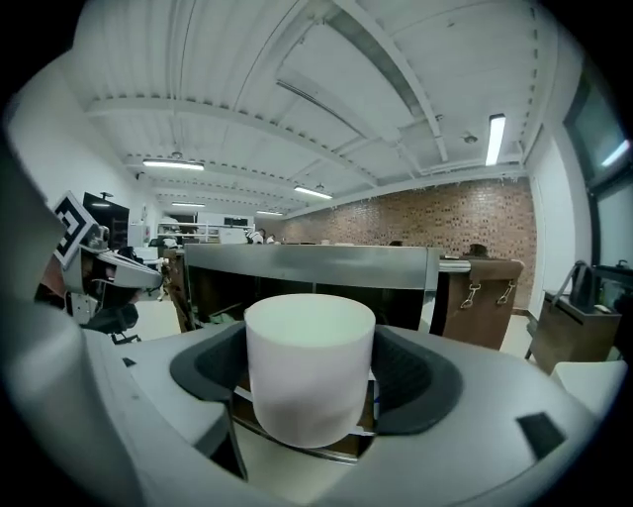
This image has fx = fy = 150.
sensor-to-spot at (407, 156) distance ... 6.6 feet.
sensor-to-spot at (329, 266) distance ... 1.0 feet.
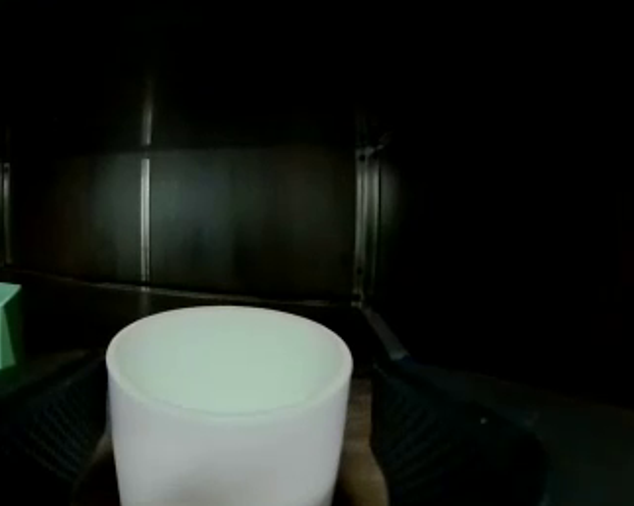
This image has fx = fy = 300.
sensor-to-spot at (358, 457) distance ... 0.6 feet.
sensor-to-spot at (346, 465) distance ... 0.5 feet.
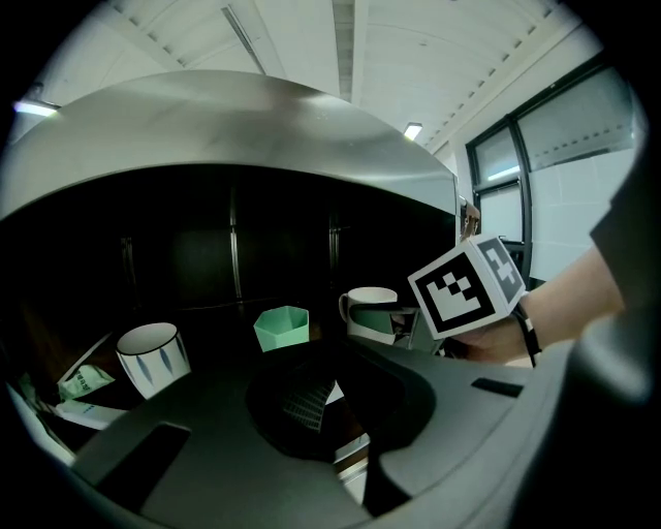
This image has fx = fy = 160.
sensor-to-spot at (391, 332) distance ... 0.6 feet.
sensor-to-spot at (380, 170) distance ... 0.4 feet.
